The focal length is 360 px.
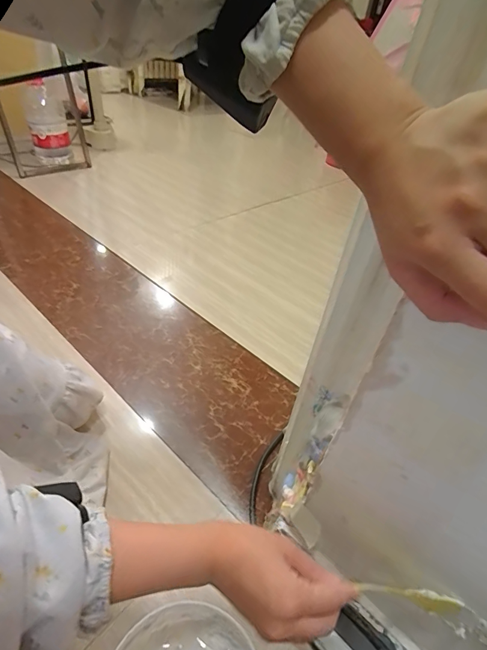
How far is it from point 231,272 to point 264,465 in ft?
2.07

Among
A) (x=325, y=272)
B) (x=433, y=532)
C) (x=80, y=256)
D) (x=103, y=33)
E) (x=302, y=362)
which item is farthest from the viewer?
(x=325, y=272)

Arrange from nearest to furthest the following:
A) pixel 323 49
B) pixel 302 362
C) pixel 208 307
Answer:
1. pixel 323 49
2. pixel 302 362
3. pixel 208 307

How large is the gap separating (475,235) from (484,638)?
0.36m

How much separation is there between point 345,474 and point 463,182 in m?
0.29

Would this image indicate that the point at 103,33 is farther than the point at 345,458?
No

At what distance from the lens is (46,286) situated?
36.97 inches

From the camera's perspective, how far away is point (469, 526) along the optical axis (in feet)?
0.90

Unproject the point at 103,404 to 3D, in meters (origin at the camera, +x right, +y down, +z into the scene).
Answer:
(-0.269, 0.152, 0.696)

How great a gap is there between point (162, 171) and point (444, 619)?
1787 millimetres

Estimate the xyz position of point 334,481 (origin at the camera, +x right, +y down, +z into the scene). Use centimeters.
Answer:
(9.3, 16.0, 37.0)

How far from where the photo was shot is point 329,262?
124.9 centimetres

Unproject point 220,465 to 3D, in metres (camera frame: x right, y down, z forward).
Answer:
(-0.040, 0.245, 0.634)

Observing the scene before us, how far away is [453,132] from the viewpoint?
164mm

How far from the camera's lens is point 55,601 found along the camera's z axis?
231 millimetres

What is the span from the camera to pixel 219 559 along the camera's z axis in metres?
0.30

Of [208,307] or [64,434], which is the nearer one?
[64,434]

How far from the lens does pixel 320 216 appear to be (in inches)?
61.29

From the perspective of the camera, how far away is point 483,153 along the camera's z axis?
0.15 metres

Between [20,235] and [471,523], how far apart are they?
1285mm

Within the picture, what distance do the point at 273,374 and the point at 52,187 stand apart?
4.112 ft

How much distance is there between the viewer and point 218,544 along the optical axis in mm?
305

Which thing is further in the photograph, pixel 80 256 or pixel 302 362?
pixel 80 256
